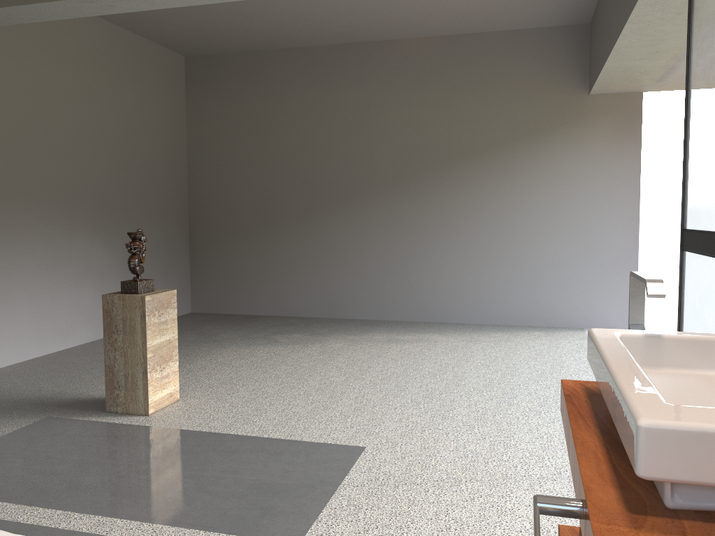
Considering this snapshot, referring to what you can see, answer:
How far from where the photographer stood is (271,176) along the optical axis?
7.01 metres

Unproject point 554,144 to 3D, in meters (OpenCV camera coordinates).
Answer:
(1.97, -1.18, 6.19)

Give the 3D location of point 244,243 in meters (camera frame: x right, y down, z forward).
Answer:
(-1.30, -0.21, 7.16)

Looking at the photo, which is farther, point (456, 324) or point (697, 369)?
point (456, 324)

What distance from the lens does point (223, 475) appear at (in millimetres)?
2742

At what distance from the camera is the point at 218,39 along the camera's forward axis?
6503mm

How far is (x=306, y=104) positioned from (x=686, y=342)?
5861 mm

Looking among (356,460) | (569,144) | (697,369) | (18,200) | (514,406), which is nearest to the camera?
(697,369)

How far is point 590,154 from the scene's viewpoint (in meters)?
6.11

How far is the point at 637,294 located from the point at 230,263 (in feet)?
19.6

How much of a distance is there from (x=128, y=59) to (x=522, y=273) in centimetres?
452

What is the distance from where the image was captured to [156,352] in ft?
11.9

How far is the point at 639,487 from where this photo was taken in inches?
39.1

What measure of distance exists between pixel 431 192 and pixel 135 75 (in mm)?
3266

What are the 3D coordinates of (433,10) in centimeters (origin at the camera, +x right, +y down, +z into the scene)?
(69, -228, 561)

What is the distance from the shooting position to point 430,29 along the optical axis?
6.20m

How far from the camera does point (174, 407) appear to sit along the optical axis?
373cm

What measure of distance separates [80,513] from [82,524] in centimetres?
10

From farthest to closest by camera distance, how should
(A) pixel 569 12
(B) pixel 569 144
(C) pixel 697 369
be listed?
(B) pixel 569 144 → (A) pixel 569 12 → (C) pixel 697 369

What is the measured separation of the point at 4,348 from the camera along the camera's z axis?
476 cm

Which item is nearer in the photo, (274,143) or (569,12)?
(569,12)

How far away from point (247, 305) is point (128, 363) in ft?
11.9

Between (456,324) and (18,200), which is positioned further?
(456,324)
